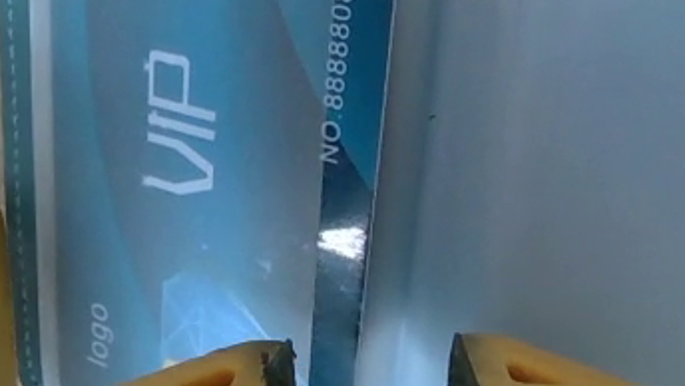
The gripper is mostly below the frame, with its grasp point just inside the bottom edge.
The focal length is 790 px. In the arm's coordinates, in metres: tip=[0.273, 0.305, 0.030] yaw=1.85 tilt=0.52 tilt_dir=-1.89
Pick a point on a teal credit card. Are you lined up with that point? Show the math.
Teal credit card: at (214, 136)
Spot straight below the gripper: (408, 333)
Offset right in the picture ~ -0.027 m
Offset up in the picture ~ 0.024 m
Picture right, in the arm's axes = (cos(yaw), sin(yaw)) = (cos(1.85), sin(1.85)) = (-0.276, 0.961)
Picture up, in the arm's axes = (-sin(yaw), cos(yaw)) = (-0.961, -0.276)
Move = offset right * picture right + offset up * picture up = -0.027 * (-0.276, 0.961) + 0.024 * (-0.961, -0.276) = (-0.016, -0.033) m
Target = tip + move = (0.273, 0.305) + (-0.016, -0.033) = (0.257, 0.272) m
Length of the move = sqrt((-0.016)**2 + (-0.033)**2) = 0.037 m
Lined up (within 0.02 m)? 0.037 >= 0.02, so no
